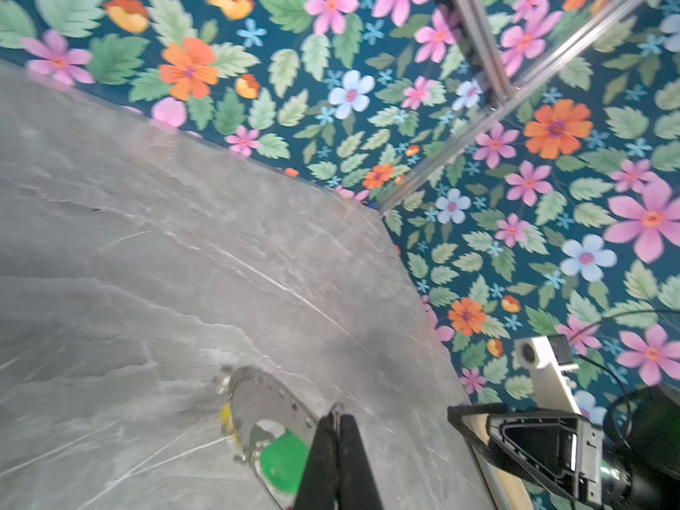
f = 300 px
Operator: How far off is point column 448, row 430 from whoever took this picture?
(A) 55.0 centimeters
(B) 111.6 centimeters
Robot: A
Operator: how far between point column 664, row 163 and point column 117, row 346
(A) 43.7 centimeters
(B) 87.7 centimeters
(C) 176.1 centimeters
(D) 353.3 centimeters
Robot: B
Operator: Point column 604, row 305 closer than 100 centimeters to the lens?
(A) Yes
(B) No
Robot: A
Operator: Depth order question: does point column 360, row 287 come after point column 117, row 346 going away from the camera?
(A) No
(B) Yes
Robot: B
